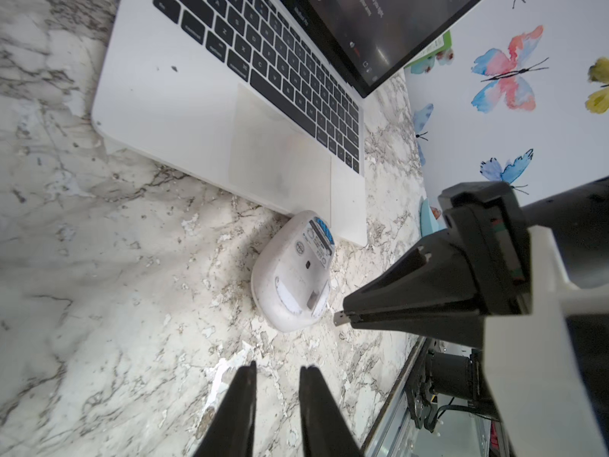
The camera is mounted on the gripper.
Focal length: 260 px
Q1. how far sideways is the trackpad from the tool tip
A1. 0.1 in right

Q2. What's the approach distance from the fingertips to the trackpad?
Options: 18.9 in | 11.5 in | 7.0 in
A2. 7.0 in

Q3. What is the remaining forward travel for the fingers to reach the white mouse?
Options: 1.1 in | 6.7 in | 2.0 in | 3.7 in
A3. 3.7 in

Q4. How much do I need to move up or down, in my own frame, to center the gripper on the laptop?
Options: 3.6 in down | 3.6 in up
A4. 3.6 in up

